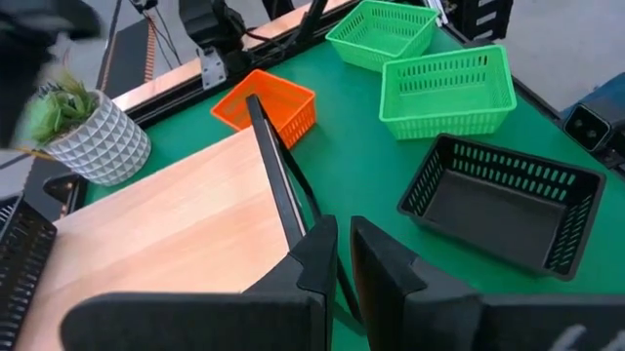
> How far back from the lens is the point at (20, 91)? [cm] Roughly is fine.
24 cm or so.
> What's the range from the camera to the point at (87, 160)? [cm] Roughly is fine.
Estimated at 53 cm.
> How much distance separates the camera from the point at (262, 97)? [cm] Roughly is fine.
Depth: 56 cm.
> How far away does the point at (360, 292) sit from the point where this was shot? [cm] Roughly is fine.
Depth: 9 cm.
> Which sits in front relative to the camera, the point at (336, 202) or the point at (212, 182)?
The point at (212, 182), I think.
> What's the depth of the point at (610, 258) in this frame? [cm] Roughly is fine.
Approximately 29 cm.
